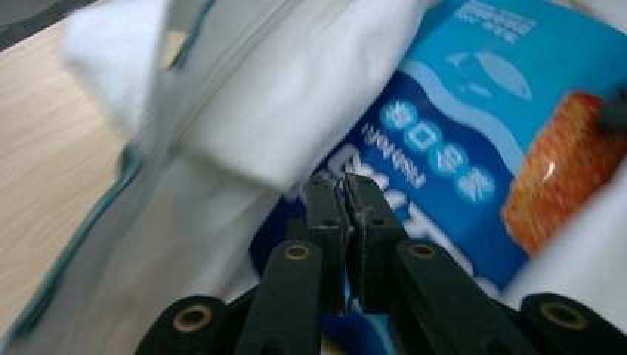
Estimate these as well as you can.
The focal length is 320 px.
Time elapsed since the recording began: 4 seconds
[request] From the camera's point of view, which is nearer: pixel (53, 89) or pixel (571, 265)? Tell me briefly.
[reply] Closer: pixel (571, 265)
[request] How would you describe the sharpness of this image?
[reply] The image is rather soft, with noticeable blur over much of the scene.
[request] The spot at (473, 133) is how far from the camera (cm)? Round it. Tell me briefly.
[reply] I'd estimate 14 centimetres.
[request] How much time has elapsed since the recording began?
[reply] Four seconds have elapsed since the recording began.
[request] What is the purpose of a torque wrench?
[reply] A torque wrench is used to tighten a fastener to a specified torque.
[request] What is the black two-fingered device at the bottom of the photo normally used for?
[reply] Gripping and holding objects
[request] Depth reading at pixel (536, 138) (cm)? Round it. Tell me briefly.
[reply] Depth: 14 centimetres.
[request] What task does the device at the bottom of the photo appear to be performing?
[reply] Reaching toward items to handle them
[request] Tell me the distance from the viewpoint to pixel (602, 181). [cm] Round it. Tell me briefly.
[reply] Maybe 14 centimetres.
